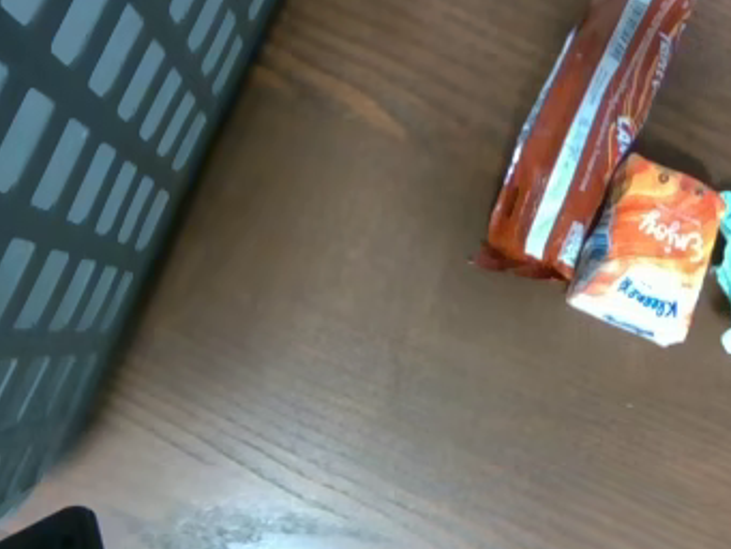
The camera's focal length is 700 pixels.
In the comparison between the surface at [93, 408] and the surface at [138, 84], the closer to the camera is the surface at [138, 84].
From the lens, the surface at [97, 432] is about 13.3 inches away.
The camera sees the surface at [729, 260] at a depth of 12.0 inches.
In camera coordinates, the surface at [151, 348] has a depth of 13.5 inches.
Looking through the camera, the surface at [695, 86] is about 13.3 inches away.
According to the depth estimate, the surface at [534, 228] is 12.0 inches from the camera.
